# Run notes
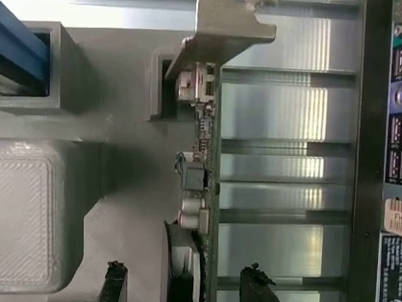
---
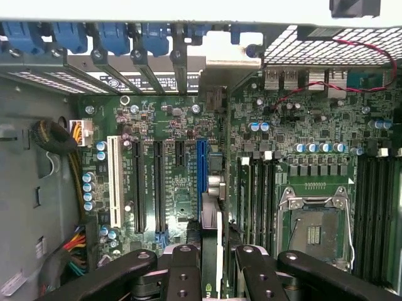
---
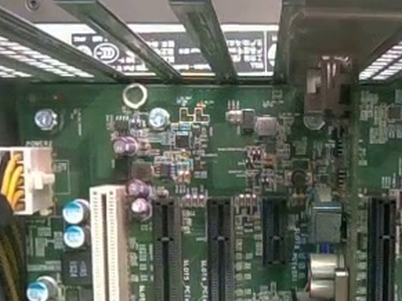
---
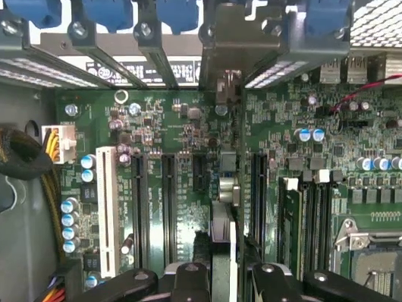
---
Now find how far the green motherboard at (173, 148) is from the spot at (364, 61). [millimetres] approximately 136 mm
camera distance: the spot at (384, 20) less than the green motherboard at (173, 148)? yes
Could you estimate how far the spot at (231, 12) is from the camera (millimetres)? approximately 91 mm
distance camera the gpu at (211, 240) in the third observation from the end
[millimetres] approximately 129 mm
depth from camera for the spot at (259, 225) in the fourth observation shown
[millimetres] approximately 208 mm
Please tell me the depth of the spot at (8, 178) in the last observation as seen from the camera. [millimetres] approximately 158 mm
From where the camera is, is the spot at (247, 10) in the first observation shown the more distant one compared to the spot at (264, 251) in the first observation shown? no
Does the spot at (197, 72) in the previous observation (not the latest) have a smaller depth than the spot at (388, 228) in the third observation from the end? yes
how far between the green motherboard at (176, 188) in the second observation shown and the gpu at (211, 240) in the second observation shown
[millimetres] approximately 119 mm
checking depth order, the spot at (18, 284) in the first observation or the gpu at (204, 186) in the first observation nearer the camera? the spot at (18, 284) in the first observation
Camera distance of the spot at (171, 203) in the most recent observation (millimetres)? approximately 208 mm
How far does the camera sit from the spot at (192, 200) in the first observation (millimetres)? approximately 141 mm
